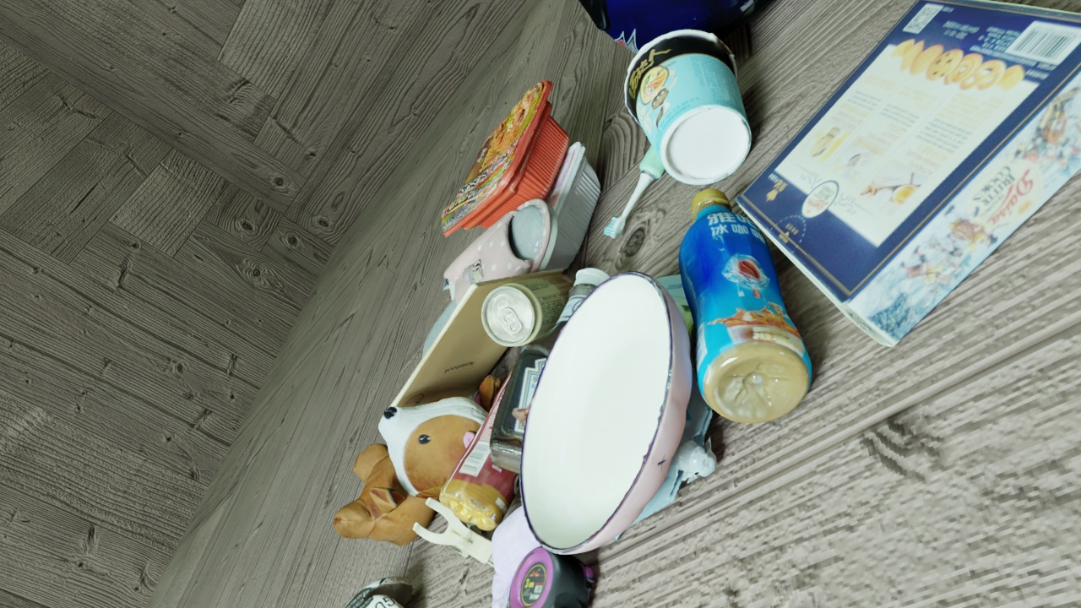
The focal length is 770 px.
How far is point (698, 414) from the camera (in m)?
0.54
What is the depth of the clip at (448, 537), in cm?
68.2
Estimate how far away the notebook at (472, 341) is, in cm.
81.6
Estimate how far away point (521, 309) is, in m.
0.71
